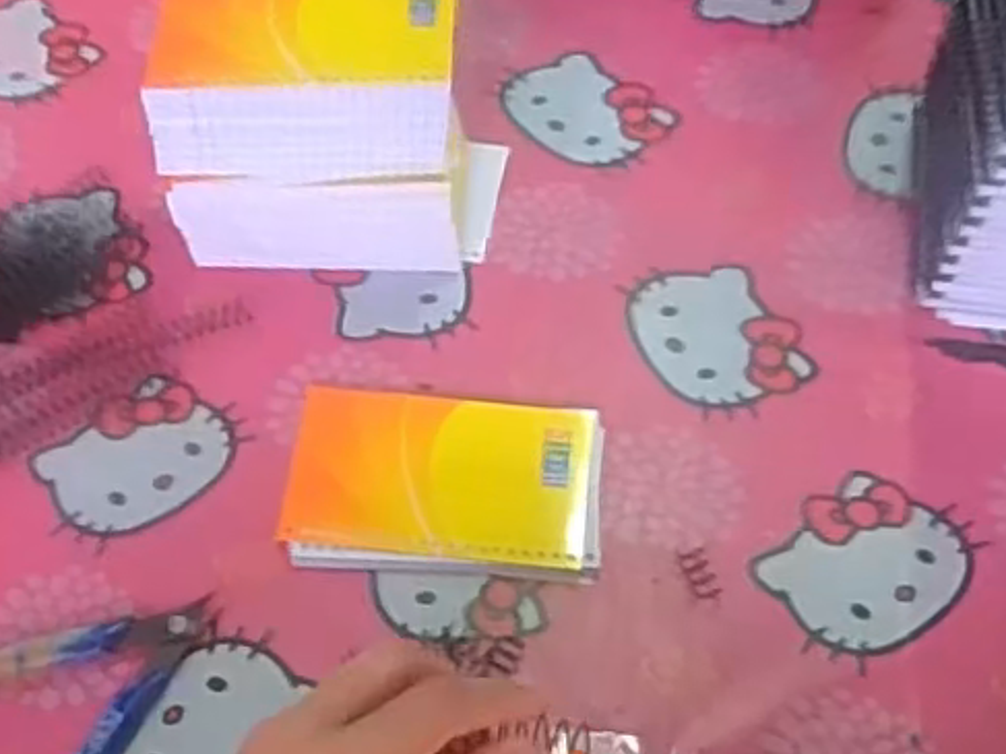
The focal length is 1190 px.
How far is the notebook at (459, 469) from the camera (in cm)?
51.4
